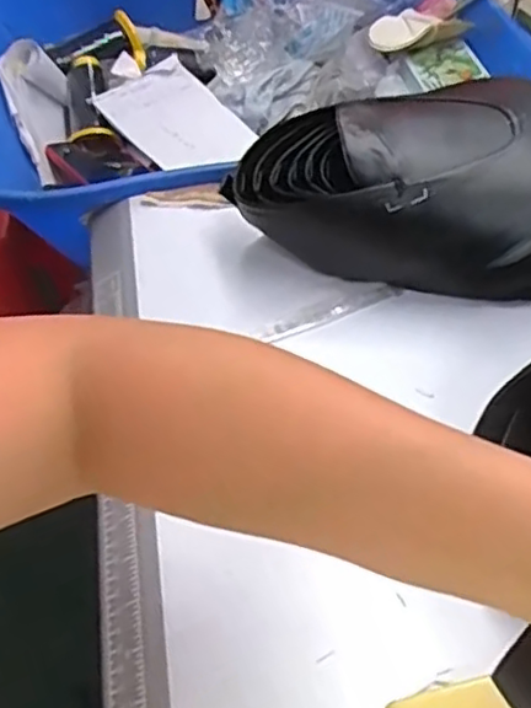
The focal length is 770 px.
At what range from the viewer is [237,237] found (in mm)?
631

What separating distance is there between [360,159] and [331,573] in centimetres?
27.0

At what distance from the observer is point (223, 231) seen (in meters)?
0.636

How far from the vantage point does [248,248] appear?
63.0cm

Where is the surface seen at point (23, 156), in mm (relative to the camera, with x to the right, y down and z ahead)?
(-254, -209, 808)

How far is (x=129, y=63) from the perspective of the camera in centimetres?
92.6

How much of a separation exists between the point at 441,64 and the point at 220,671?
2.357 feet

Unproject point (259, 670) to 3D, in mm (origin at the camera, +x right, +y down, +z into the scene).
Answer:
(-2, 165, 441)

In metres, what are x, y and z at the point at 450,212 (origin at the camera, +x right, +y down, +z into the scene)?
(0.129, -0.099, 0.523)

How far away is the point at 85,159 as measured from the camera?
2.908ft

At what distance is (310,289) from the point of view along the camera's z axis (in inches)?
23.25

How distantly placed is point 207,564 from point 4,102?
58.0 centimetres

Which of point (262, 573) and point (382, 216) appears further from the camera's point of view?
point (382, 216)

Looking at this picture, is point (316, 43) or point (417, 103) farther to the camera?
point (316, 43)

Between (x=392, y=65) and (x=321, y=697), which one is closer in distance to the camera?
(x=321, y=697)

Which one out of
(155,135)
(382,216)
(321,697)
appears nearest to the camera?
(321,697)

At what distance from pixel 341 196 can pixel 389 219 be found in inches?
1.47

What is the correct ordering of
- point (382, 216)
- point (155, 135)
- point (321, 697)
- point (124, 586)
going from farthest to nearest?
1. point (155, 135)
2. point (382, 216)
3. point (124, 586)
4. point (321, 697)

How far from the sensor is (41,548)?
1.233 m

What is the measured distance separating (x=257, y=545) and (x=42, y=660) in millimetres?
856

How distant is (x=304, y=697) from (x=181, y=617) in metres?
0.077

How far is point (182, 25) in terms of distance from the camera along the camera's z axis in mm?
985

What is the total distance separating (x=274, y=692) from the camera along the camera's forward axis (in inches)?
17.15
